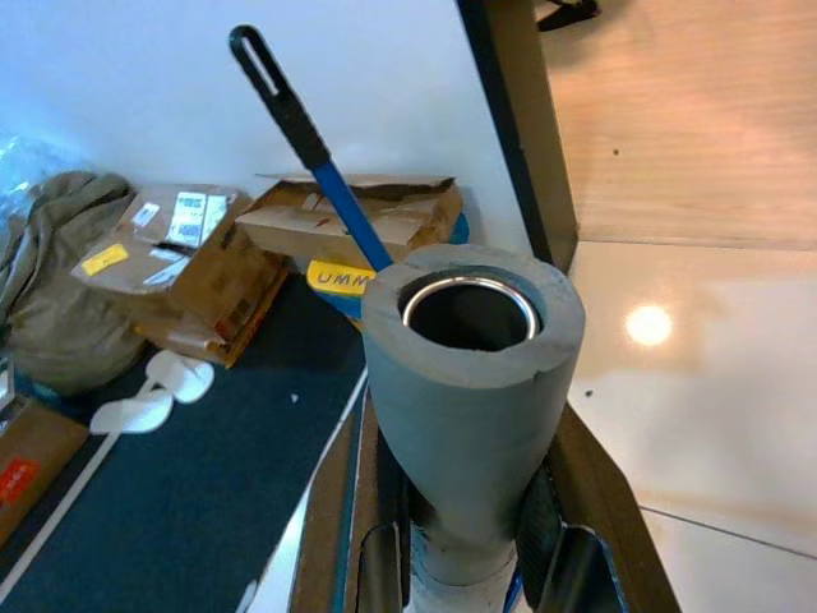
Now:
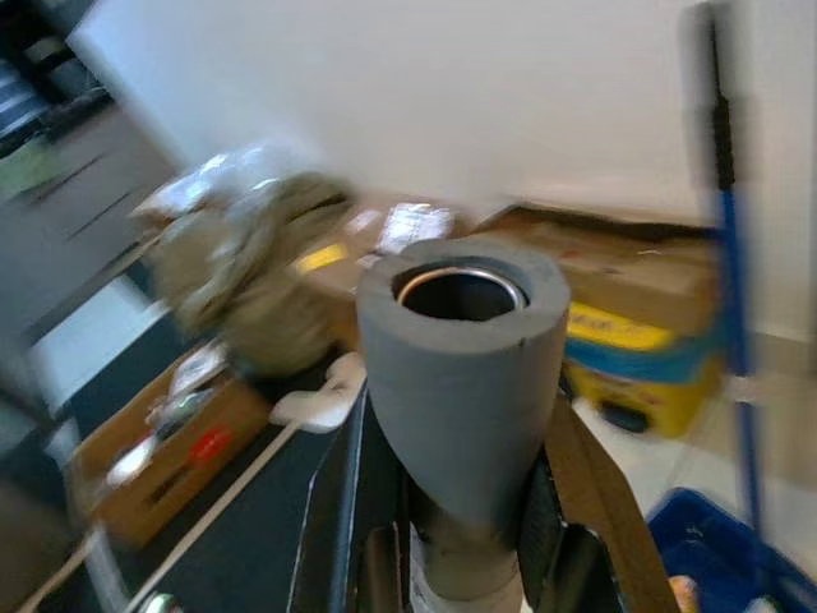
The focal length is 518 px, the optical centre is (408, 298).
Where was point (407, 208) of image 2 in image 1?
[188, 197]
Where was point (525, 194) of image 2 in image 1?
[286, 171]
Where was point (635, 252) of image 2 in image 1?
[375, 212]
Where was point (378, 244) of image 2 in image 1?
[165, 237]
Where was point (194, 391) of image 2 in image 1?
out of view
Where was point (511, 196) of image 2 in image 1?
[276, 174]
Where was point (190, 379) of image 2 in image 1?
out of view
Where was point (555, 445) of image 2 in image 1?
on the gripper
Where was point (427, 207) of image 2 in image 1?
[205, 194]
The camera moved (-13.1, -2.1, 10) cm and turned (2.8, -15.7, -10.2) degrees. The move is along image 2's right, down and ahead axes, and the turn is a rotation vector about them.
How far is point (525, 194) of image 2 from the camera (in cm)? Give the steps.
Match in image 1: (286, 171)
Lens distortion: small
Without the rotation = (286, 171) rotated by (-2.8, 15.7, 10.2) degrees = (451, 193)
Disparity in x = 451 − 525 = -74 px
Pixels from centre = 451 − 408 = 43 px
Depth = (focal length × move right − pixels from centre × move ahead) / disparity = (518 × (-13.1) − 43 × 10) / (-74) = (-6785.8 − 430) / (-74) = -7215.8 / (-74) = 97.5 cm
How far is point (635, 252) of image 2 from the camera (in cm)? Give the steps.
Match in image 1: (375, 212)
Lens distortion: small
Without the rotation = (375, 212) rotated by (-2.8, 15.7, 10.2) degrees = (532, 244)
Disparity in x = 532 − 635 = -103 px
Pixels from centre = 532 − 408 = 124 px
Depth = (focal length × move right − pixels from centre × move ahead) / disparity = (518 × (-13.1) − 124 × 10) / (-103) = (-6785.8 − 1240) / (-103) = -8025.8 / (-103) = 77.9 cm
